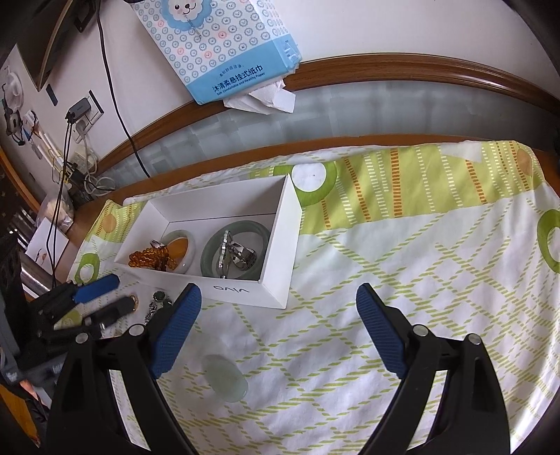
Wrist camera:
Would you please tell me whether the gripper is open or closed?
It is open.
Tell me the distance from the viewpoint to the surface at x=208, y=393.
12.0 centimetres
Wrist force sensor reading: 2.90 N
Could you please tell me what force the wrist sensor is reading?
The wrist sensor is reading 2.90 N.
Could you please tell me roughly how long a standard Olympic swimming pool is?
A standard Olympic swimming pool is 50 metres long.
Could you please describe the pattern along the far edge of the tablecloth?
The far edge has a yellow-green band with orange striped patches and green circles.
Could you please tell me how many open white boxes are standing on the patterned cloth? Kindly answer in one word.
One
